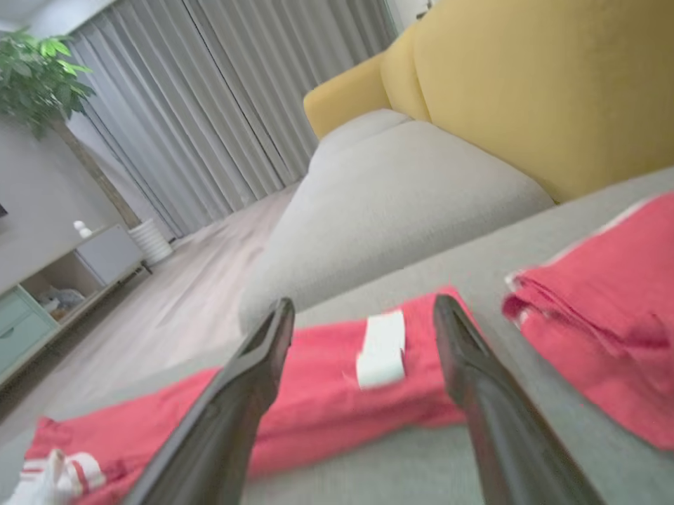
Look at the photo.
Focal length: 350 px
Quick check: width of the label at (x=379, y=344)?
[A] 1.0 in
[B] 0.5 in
A
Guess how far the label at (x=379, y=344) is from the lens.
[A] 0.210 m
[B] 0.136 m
A
